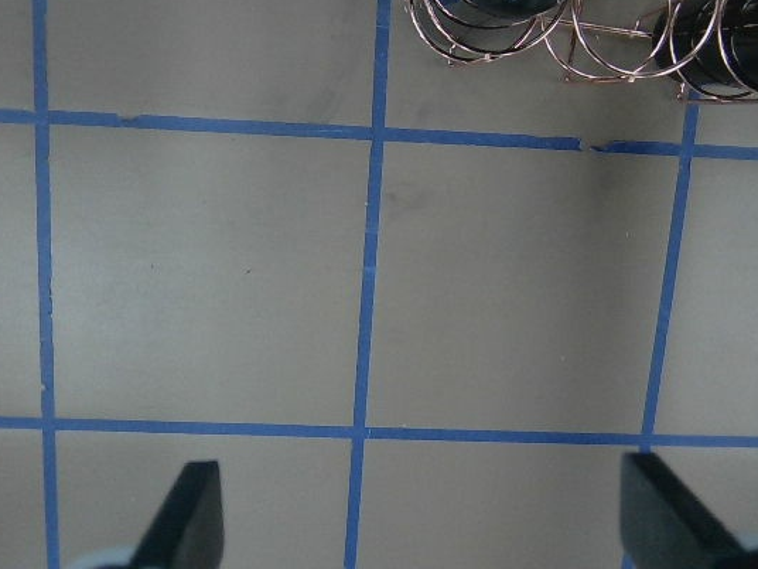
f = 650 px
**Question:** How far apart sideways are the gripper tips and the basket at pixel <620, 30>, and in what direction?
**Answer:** 17.0 cm right

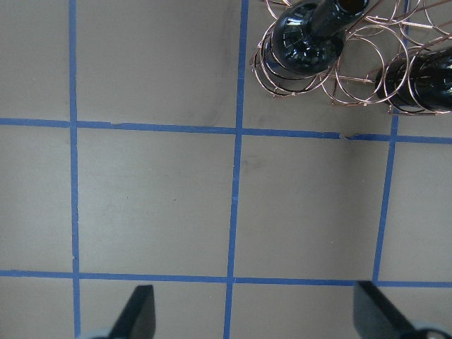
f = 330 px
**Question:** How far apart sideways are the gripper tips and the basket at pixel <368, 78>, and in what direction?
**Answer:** 19.5 cm right

